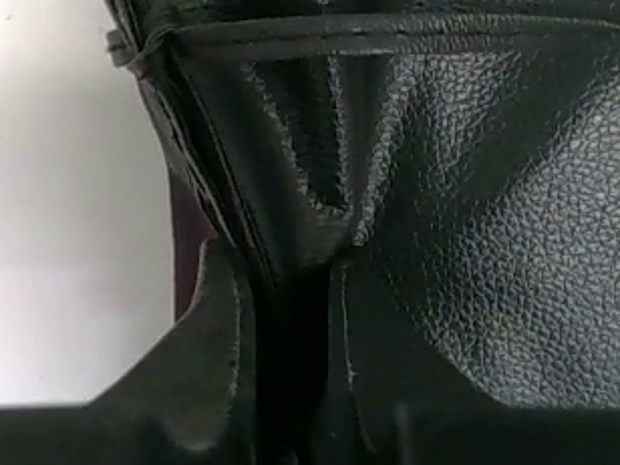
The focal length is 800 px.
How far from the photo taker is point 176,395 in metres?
0.081

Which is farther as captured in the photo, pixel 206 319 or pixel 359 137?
pixel 359 137

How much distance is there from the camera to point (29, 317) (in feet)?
0.554

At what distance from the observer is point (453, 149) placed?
5.43 inches

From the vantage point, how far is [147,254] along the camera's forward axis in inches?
6.50

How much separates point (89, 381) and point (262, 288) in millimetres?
63

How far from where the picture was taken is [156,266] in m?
0.166

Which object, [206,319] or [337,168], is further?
[337,168]

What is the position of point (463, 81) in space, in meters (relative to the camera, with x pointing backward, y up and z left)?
(-0.136, 0.026, -0.027)

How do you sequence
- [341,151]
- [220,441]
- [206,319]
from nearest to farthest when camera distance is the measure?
[220,441] → [206,319] → [341,151]

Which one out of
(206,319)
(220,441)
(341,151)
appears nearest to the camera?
(220,441)

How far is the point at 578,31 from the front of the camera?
0.138 metres

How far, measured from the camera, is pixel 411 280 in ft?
0.460

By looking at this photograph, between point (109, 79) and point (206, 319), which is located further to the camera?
point (109, 79)

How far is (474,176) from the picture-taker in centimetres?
14.0

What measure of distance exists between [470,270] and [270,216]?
0.038 metres

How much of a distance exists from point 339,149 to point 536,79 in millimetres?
39

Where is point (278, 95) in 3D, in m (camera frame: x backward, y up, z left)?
(-0.127, 0.022, 0.005)

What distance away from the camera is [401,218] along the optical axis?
0.138 m

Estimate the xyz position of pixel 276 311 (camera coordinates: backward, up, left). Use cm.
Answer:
(-13.1, -1.2, 0.5)

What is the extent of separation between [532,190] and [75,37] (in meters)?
0.091

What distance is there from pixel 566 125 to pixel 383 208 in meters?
0.037
